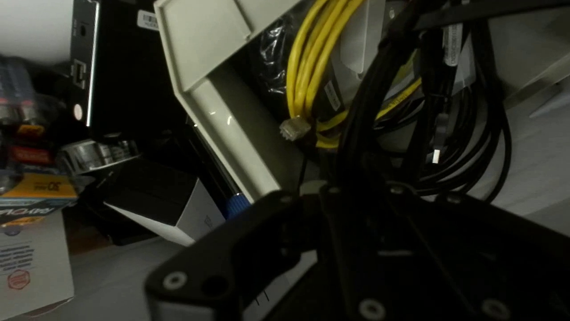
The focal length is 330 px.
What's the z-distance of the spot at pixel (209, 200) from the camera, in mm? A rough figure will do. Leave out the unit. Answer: 298
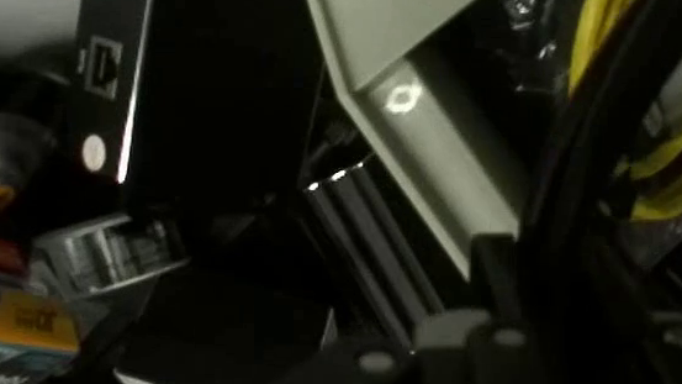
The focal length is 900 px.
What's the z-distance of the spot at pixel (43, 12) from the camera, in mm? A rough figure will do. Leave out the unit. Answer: 274
